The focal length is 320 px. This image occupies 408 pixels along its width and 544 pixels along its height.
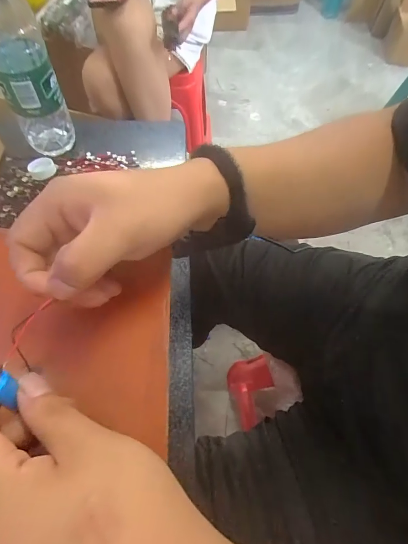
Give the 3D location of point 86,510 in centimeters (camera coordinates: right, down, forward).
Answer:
(-4.8, 9.7, 12.9)

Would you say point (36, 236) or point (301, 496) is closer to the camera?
point (36, 236)

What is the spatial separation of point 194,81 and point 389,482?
1.034m

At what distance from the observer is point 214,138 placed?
1367 millimetres

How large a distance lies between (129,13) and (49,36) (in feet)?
1.928

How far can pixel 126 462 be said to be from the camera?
0.496 ft

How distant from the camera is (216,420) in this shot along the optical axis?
0.921 metres

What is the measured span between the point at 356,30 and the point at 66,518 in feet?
7.513

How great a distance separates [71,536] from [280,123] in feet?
5.161

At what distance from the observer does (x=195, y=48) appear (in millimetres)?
913

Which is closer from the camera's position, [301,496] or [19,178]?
[301,496]

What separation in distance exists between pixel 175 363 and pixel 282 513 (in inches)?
8.15

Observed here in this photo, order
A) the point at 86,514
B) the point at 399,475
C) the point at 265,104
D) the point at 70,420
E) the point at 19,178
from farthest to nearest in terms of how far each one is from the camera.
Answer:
the point at 265,104 > the point at 19,178 > the point at 399,475 > the point at 70,420 > the point at 86,514

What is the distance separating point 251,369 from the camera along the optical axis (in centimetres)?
83.0

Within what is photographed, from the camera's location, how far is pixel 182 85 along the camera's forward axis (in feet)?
3.098

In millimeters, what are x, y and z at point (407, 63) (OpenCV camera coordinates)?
(1129, -1160, 1760)

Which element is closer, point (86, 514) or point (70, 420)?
point (86, 514)

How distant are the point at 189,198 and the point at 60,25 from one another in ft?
4.025

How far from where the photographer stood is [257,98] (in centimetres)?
151.7

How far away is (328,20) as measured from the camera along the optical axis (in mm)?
1841

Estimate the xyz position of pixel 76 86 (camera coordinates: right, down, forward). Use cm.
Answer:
(-48.1, -69.9, 119.4)

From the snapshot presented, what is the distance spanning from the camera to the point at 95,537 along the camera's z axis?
0.407 ft

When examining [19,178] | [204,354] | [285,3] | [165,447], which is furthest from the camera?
[285,3]
